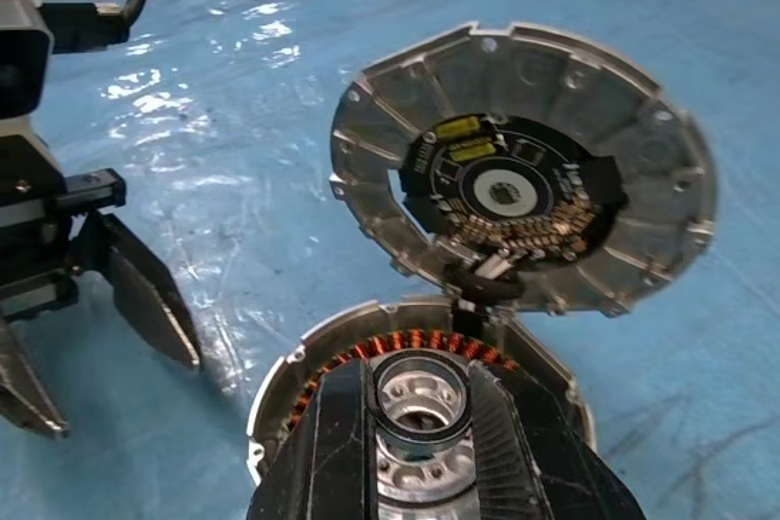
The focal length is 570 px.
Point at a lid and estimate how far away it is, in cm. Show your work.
Position in the image: (555, 180)
Opposite edges: (332, 152), (715, 182)
Apparent size = sqrt((715 - 332)^2 + (182 - 152)^2) = 384 px
Physical size: about 8.6 cm
Depth = focal length * physical size / apparent size = 570 * 8.6 / 384 = 12.8 cm
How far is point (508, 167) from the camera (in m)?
0.135
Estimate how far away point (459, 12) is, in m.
0.442
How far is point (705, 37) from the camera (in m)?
0.362
